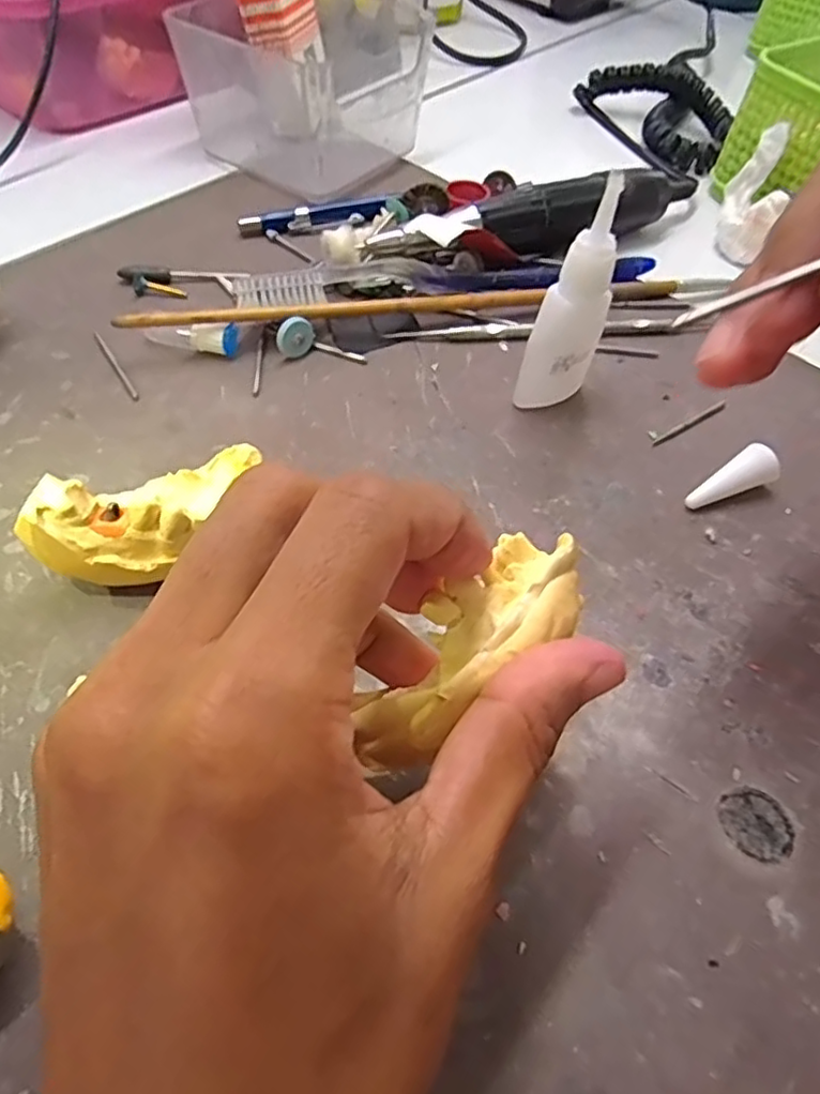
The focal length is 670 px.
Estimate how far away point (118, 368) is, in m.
0.25
